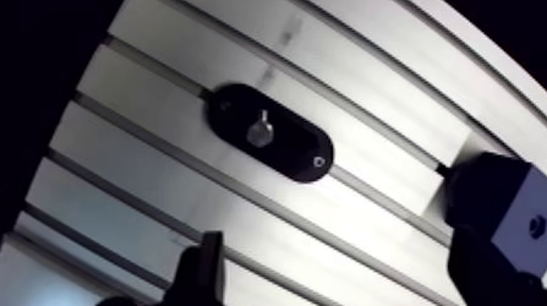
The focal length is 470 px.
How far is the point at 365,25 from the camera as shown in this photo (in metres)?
0.361

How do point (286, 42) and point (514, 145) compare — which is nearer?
point (286, 42)

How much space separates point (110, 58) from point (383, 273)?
29.1 centimetres

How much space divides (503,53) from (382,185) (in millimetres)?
166

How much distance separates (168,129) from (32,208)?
0.134 meters

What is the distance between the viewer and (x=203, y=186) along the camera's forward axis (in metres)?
0.360

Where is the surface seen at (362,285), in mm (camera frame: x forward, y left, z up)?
(389, -78, -114)

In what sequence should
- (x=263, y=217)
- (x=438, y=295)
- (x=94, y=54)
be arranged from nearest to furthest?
(x=94, y=54) < (x=263, y=217) < (x=438, y=295)

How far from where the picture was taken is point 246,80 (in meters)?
0.354

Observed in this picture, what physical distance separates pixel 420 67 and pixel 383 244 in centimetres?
15.1

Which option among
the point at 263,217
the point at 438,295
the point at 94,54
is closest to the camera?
the point at 94,54

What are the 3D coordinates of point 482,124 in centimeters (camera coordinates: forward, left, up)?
(38.6, -18.5, 2.8)

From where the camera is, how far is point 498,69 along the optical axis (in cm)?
38.2

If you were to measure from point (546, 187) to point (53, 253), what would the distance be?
1.318 ft

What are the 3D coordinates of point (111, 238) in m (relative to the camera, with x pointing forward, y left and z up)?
(0.355, 0.129, -0.067)

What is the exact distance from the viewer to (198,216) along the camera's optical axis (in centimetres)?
36.2

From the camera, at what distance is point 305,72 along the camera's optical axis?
1.204 feet

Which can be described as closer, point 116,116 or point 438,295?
point 116,116

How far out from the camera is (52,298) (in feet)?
1.116

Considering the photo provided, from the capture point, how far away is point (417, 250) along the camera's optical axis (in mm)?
393

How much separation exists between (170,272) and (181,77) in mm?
155

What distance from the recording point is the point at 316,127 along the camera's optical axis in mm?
359

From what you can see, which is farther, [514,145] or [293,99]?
[514,145]
